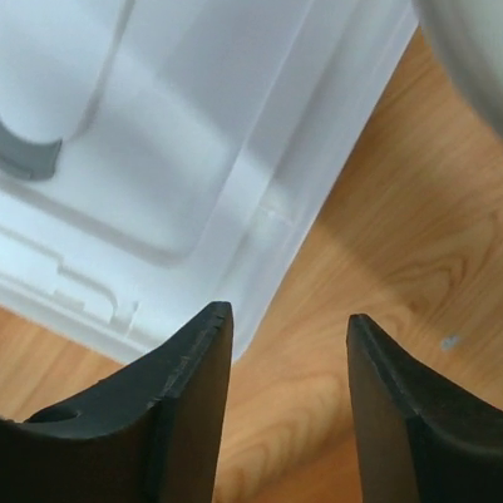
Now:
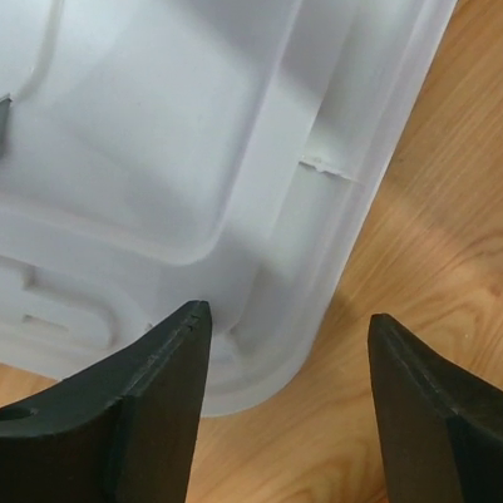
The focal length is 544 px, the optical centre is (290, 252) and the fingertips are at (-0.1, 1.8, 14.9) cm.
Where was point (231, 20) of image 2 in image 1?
[216, 109]
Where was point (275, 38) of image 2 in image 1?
[246, 123]
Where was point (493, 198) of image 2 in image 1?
[410, 242]
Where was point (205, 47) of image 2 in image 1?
[197, 125]
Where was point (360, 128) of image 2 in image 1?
[301, 191]
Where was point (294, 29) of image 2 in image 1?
[260, 118]
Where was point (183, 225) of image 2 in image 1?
[175, 241]
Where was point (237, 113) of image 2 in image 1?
[216, 171]
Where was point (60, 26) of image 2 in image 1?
[102, 99]
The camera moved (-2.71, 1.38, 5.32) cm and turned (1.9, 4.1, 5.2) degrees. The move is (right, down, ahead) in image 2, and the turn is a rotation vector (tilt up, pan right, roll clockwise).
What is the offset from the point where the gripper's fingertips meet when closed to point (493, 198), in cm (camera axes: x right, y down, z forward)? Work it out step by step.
Same point in image 1: (410, 242)
Lens distortion: small
With the camera's turn undone = (410, 242) rotated by (-1.9, -4.1, -5.2) degrees = (369, 251)
Shift in x = 369 - 493 = -124 px
Pixels from centre = 369 - 290 = 79 px
Depth = (focal length × move right - pixels from centre × move ahead) / shift = (544 × (-2.71) - 79 × 5.32) / (-124) = (-1474.24 - 420.28) / (-124) = -1894.52 / (-124) = 15.3 cm
Right of the camera = (x - centre x) × depth / focal length = (493 - 290) × 15.3 / 544 = 5.7 cm
Down from the camera = (y - centre y) × depth / focal length = (198 - 252) × 15.3 / 544 = -1.5 cm
Offset = (right, down, depth) - fingertips = (5.7, -1.5, 15.3) - (-0.1, 1.8, 14.9) = (5.8, -3.3, 0.4) cm
If I closed now, would that point be between the fingertips? no
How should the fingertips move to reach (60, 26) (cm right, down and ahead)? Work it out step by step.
Same point in image 1: (102, 99)
Lens distortion: small
With the camera's turn undone = (102, 99) rotated by (-1.9, -4.1, -5.2) degrees = (46, 134)
Shift in y = 134 - 26 = 108 px
Pixels from centre = 134 - 252 = -118 px
Depth = (focal length × move down - pixels from centre × move ahead) / shift = (544 × 1.38 - (-118) × 5.32) / 108 = (750.72 - (-627.76)) / 108 = 1378.48 / 108 = 12.8 cm
Right of the camera = (x - centre x) × depth / focal length = (60 - 290) × 12.8 / 544 = -5.4 cm
Down from the camera = (y - centre y) × depth / focal length = (26 - 252) × 12.8 / 544 = -5.3 cm
Offset = (right, down, depth) - fingertips = (-5.4, -5.3, 12.8) - (-0.1, 1.8, 14.9) = (-5.3, -7.1, -2.1) cm
If I closed now, would that point be between the fingertips? no
